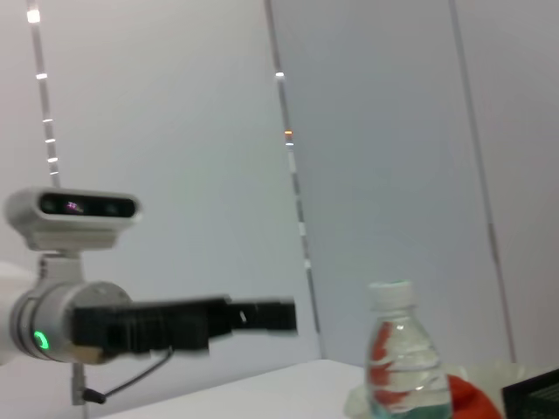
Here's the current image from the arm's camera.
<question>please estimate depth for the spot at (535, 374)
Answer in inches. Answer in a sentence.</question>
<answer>The depth is 21 inches.</answer>
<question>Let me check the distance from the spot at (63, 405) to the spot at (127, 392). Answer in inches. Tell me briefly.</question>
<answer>Around 3 inches.</answer>
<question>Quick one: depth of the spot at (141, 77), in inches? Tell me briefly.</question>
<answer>34 inches from the camera.</answer>
